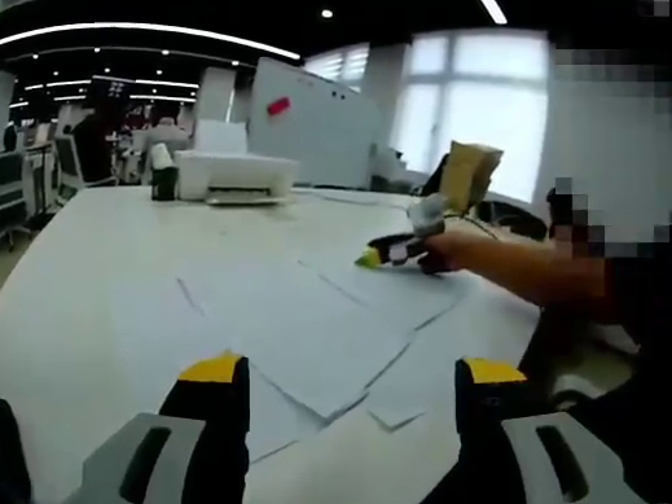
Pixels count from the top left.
In camera coordinates, point 266,167 has a depth of 0.878 meters.
From the lens, point 352,266 is about 0.518 meters away.
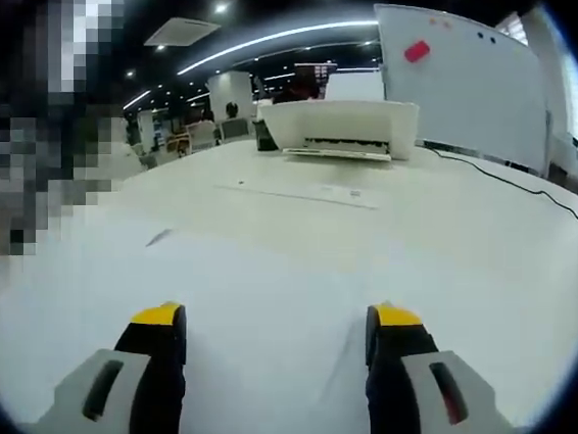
In camera coordinates, point 173,244 has a depth of 0.210 meters.
From the lens, point 387,110 is about 0.428 meters away.
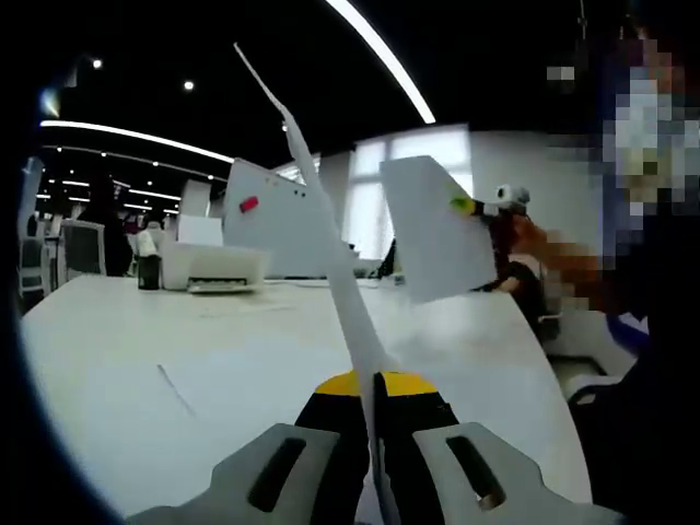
In camera coordinates, point 249,314 has a depth of 0.447 meters.
From the lens, point 433,278 is about 0.443 meters away.
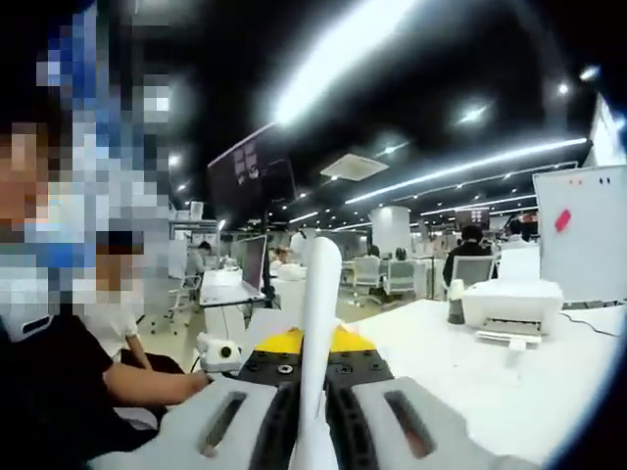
In camera coordinates, point 398,164 has a depth of 3.611 meters.
From the lens, point 210,352 is about 0.296 meters away.
